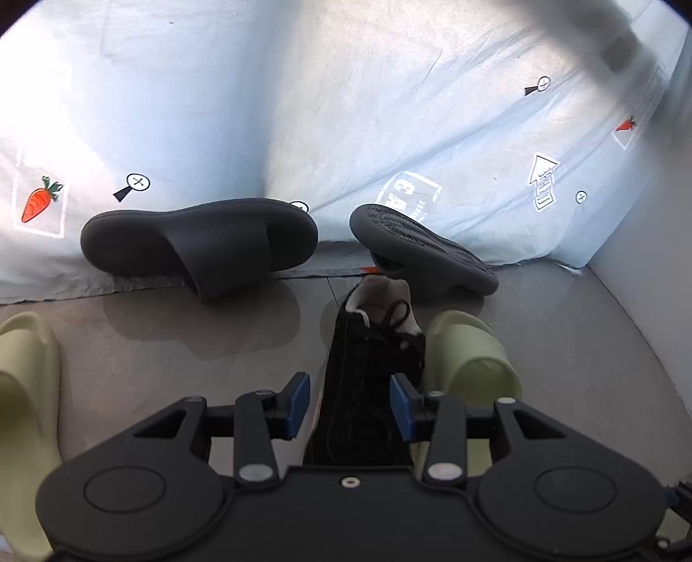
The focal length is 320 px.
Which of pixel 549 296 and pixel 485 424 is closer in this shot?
pixel 485 424

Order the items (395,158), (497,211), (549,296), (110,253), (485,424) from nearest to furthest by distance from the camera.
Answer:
(485,424) → (110,253) → (395,158) → (497,211) → (549,296)

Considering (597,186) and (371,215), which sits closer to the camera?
(371,215)

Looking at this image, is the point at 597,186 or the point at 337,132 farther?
the point at 597,186

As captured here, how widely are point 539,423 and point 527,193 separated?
50.1 centimetres

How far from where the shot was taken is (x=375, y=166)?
360 millimetres

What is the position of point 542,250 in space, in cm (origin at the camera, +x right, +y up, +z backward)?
(38.9, 10.4, -58.3)

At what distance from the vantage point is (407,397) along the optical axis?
0.105 metres

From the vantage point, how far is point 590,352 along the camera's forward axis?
1.521ft

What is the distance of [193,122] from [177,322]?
7.95 inches

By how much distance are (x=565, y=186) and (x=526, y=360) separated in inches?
13.12

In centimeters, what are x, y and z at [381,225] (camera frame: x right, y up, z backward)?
(3.0, 8.0, -33.7)

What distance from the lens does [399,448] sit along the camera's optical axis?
215mm

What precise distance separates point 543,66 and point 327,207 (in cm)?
36.0

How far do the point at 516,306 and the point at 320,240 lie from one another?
33.6cm

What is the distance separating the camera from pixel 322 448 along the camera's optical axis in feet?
0.686

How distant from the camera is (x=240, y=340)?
31.2 cm

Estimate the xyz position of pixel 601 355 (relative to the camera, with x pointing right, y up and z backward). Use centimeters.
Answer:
(46.4, -10.3, -46.8)

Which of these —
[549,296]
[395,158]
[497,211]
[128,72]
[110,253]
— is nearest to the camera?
[128,72]

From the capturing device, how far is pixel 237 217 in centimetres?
27.6

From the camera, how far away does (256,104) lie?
0.255 meters

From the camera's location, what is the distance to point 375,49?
9.55 inches

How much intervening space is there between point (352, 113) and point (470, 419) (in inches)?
12.23
